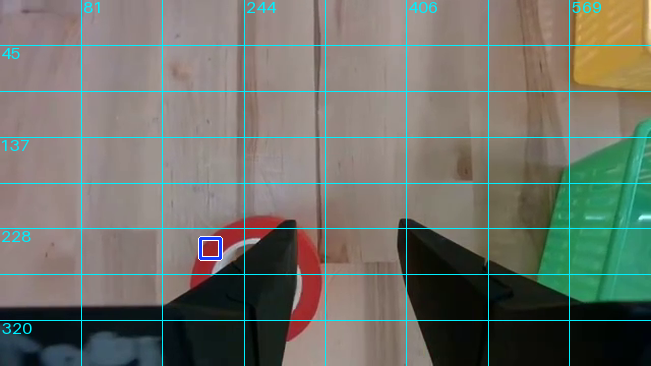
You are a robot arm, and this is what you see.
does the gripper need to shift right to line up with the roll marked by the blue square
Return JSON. {"estimate": false}
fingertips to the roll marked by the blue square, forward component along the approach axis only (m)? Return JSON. {"estimate_m": 0.039}
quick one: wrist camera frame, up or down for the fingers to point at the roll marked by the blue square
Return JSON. {"estimate": "down"}
